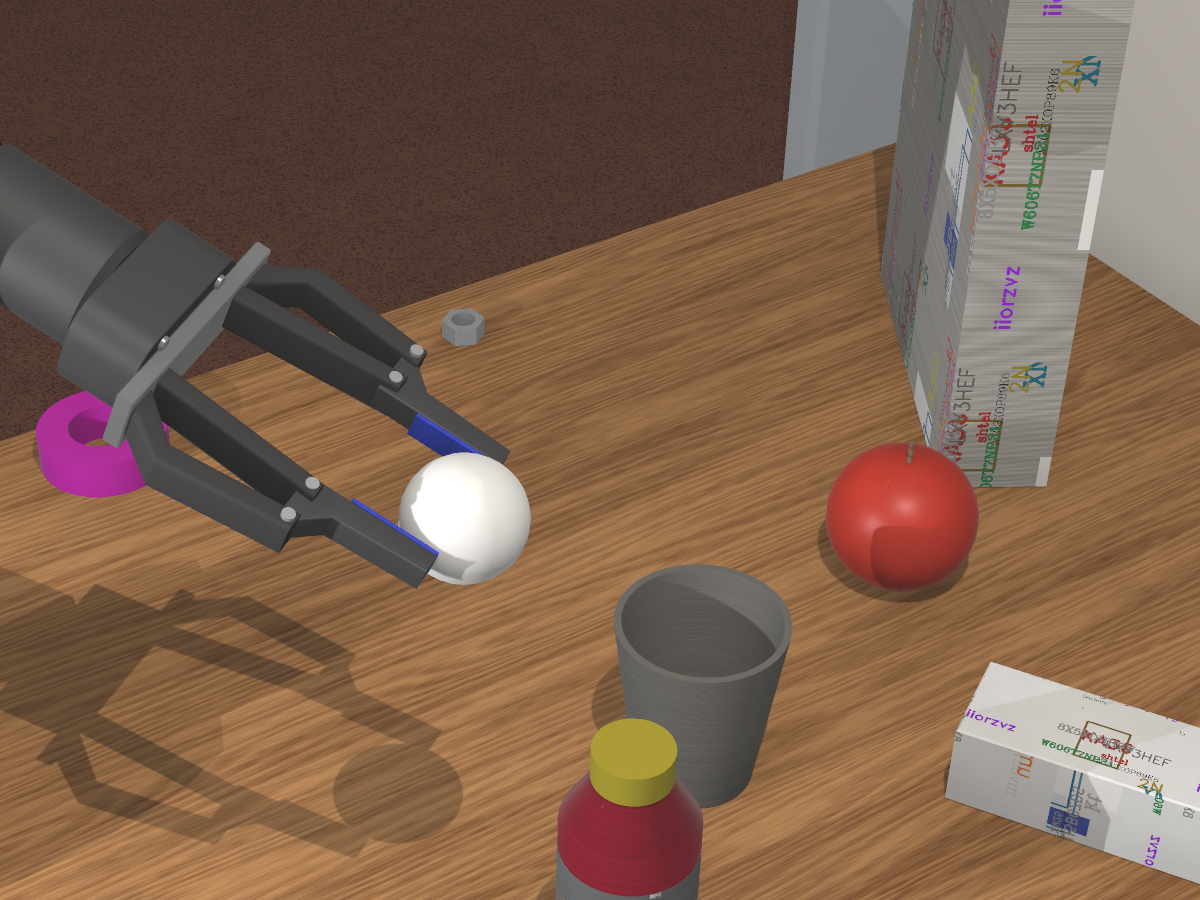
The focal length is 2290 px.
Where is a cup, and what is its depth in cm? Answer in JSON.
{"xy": [707, 643], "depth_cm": 94.2}
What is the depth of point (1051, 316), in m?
1.043
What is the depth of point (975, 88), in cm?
101.1
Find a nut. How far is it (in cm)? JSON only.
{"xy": [463, 327], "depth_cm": 118.1}
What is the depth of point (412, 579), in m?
0.722
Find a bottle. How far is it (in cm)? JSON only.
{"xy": [629, 821], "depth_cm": 79.0}
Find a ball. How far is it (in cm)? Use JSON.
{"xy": [467, 516], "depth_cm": 72.1}
